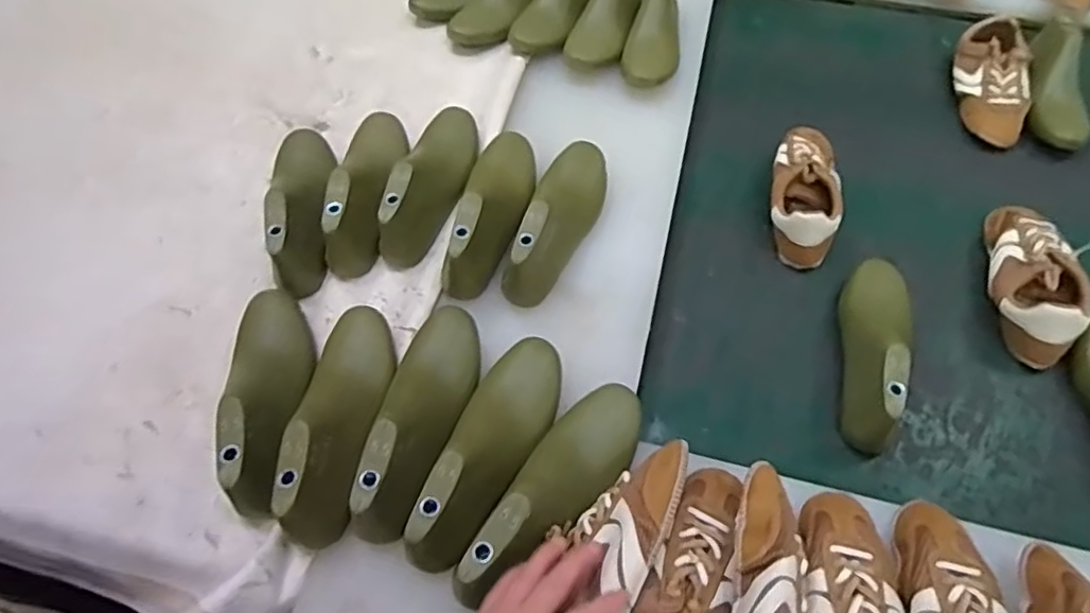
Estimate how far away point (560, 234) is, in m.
0.671
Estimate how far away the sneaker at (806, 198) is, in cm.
80.2
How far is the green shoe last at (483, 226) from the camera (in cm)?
71.2
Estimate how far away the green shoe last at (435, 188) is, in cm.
74.4
